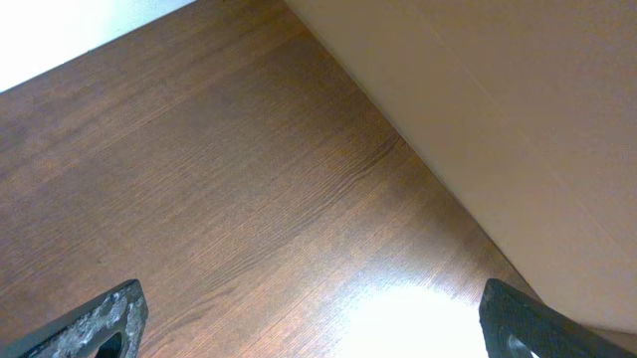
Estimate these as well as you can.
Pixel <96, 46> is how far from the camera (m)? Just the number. 0.494
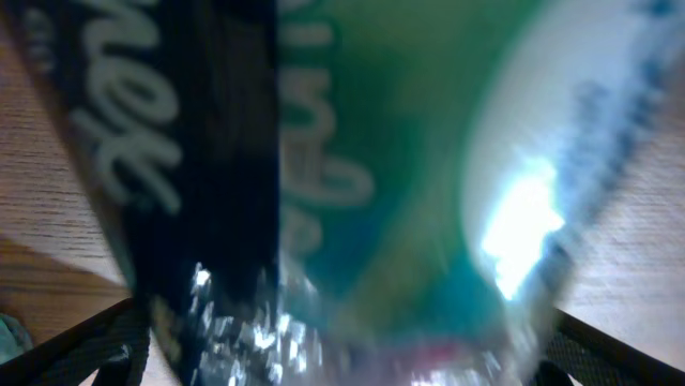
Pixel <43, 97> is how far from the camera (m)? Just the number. 0.092
